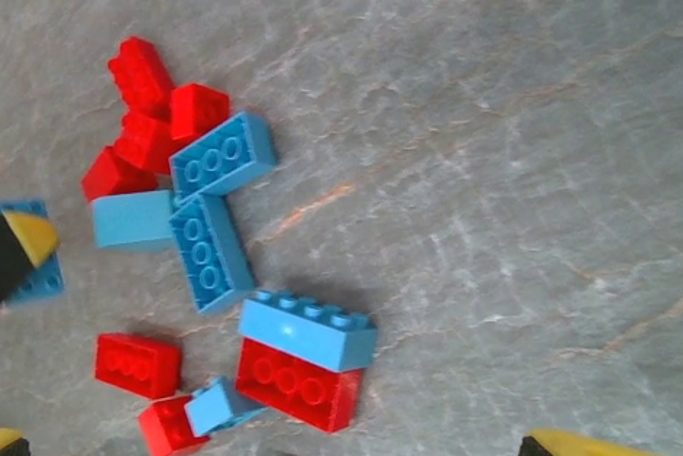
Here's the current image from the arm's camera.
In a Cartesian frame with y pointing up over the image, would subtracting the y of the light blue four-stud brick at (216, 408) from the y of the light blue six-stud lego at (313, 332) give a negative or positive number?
Positive.
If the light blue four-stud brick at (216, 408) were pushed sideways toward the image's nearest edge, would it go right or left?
Left.
